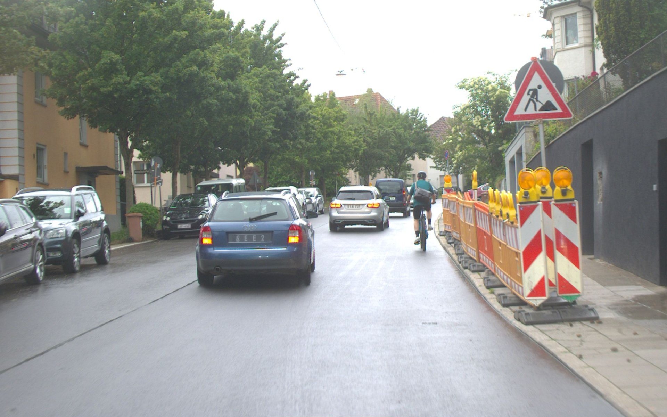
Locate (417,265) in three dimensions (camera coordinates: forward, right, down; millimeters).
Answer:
(21925, 1579, 1113)

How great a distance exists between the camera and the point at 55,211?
24.3m

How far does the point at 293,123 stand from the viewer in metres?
61.3

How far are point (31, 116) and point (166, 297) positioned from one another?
24558mm

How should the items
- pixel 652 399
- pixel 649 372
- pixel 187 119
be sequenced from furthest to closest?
pixel 187 119 > pixel 649 372 > pixel 652 399

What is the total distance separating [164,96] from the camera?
37.5 metres

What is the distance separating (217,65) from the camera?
41.4 metres

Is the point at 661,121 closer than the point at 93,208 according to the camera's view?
Yes

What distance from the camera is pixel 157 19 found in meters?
37.6

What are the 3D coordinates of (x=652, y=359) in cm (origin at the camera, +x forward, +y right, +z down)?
(991, 268, 128)

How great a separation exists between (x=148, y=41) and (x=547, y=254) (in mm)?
27714

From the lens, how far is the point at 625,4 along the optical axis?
32786mm

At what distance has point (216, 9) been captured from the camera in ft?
153

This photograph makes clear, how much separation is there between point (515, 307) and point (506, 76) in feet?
110

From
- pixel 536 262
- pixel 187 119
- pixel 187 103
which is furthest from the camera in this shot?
pixel 187 119

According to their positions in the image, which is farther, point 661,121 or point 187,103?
point 187,103

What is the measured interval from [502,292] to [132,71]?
23161 mm

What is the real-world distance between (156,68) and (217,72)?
6.70ft

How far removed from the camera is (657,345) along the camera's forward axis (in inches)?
422

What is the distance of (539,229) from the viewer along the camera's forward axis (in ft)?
42.2

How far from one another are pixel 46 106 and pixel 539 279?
3086cm

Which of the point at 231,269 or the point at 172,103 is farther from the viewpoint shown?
the point at 172,103

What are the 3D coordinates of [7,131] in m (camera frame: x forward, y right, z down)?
(39.24, -10.68, -2.37)
